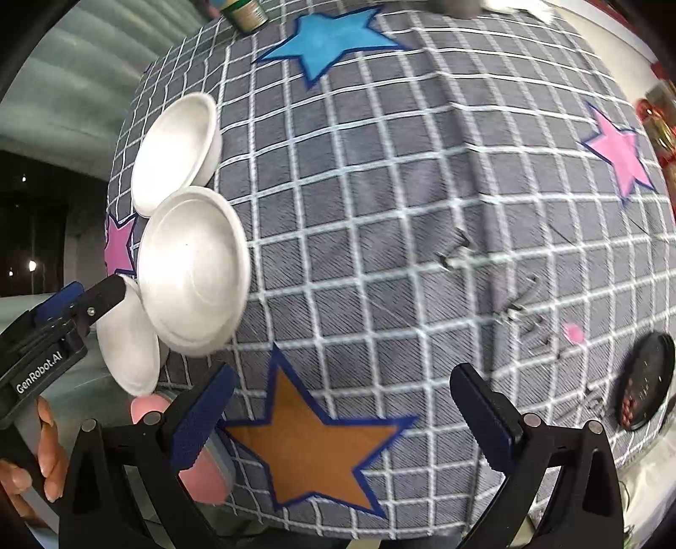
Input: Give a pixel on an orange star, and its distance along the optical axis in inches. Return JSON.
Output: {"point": [312, 447], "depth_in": 7.4}
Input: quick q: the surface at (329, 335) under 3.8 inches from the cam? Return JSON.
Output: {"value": false}
